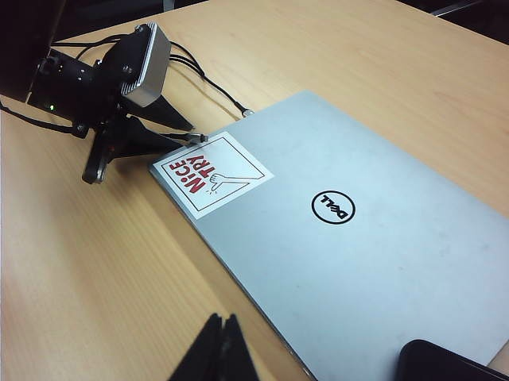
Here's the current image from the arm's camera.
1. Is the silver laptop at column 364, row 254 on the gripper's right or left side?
right
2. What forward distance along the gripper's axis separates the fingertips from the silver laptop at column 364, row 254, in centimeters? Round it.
17
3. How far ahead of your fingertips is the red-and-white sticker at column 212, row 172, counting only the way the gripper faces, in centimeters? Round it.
26
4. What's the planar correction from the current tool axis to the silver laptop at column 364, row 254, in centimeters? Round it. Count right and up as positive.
9, -12
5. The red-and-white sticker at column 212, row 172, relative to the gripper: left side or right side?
left
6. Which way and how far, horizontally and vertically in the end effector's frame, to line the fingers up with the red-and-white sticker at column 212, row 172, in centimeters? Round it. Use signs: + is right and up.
-4, -9
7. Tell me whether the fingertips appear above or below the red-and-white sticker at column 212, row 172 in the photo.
below
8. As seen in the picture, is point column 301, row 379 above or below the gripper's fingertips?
below
